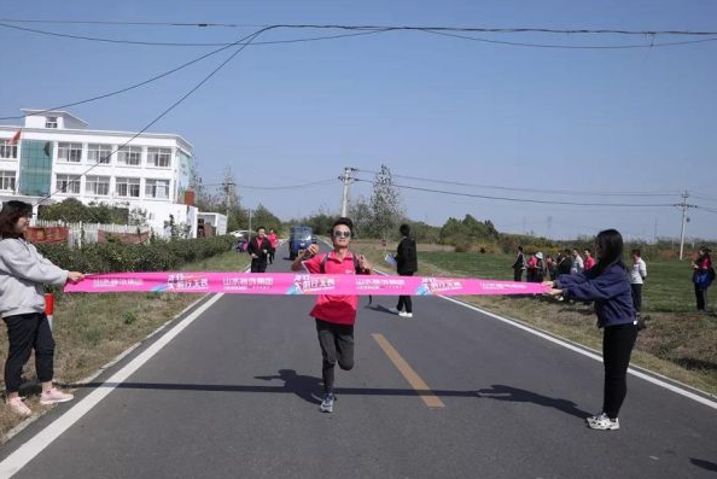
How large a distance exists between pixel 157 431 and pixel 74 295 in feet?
31.4

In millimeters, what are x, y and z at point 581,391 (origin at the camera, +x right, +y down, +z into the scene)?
(2403, 1643, 7224)

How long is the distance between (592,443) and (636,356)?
522cm

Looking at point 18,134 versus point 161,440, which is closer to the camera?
point 161,440

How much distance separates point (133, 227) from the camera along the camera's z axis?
109 feet

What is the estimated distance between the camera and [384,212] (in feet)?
239

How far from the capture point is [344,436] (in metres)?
5.23

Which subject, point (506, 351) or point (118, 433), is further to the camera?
point (506, 351)

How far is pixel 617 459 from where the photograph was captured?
4994mm

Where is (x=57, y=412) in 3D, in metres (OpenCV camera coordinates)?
(-2.56, 1.47, 5.55)

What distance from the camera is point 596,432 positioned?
223 inches

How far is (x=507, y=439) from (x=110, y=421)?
10.6ft

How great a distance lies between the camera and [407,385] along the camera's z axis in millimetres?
7099

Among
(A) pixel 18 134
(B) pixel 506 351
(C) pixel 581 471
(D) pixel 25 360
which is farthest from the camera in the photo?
(A) pixel 18 134

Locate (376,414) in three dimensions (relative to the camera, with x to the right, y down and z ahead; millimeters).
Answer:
(155, 1562, 5911)

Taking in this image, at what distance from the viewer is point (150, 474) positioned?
4.23m

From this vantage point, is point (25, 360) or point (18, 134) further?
point (18, 134)

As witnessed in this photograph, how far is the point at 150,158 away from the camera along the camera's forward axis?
68.4 metres

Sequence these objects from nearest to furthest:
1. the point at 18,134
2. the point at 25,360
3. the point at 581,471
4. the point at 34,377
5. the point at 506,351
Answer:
the point at 581,471 → the point at 25,360 → the point at 34,377 → the point at 506,351 → the point at 18,134

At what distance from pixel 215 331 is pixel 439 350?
144 inches

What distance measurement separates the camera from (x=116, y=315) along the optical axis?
11.6 meters

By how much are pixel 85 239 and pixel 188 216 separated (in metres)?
46.7

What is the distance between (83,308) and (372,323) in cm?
529
